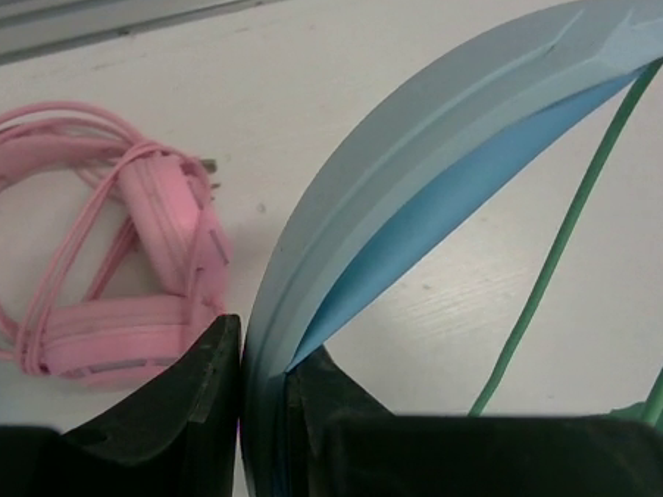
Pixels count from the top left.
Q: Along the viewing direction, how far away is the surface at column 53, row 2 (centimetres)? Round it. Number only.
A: 45
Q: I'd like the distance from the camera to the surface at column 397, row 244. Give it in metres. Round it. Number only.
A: 0.12
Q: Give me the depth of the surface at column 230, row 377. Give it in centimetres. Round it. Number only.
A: 12
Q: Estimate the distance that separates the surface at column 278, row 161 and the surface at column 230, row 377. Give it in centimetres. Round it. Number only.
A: 34
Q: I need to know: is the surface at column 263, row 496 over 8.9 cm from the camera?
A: Yes.
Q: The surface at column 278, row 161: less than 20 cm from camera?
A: No.
